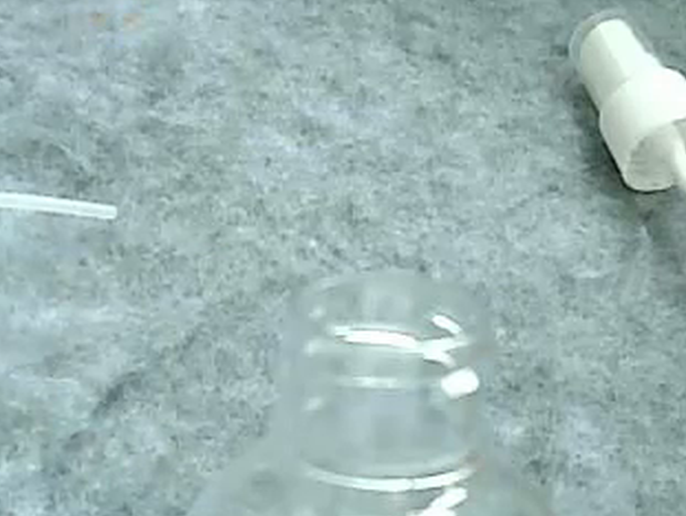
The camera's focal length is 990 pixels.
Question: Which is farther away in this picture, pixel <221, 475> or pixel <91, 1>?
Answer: pixel <91, 1>

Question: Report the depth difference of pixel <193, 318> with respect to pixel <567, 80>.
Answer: -0.053 m

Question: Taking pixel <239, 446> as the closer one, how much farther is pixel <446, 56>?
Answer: 0.067 m

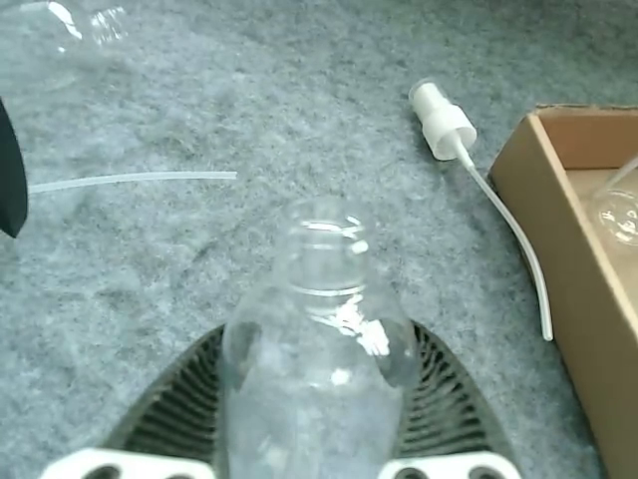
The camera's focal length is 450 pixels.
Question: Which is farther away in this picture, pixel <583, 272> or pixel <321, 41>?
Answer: pixel <321, 41>

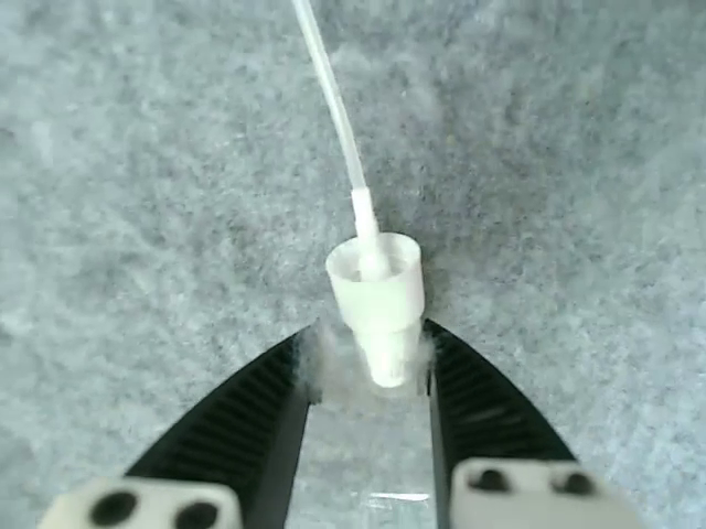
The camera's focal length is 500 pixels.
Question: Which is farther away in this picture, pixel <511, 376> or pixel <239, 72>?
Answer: pixel <511, 376>

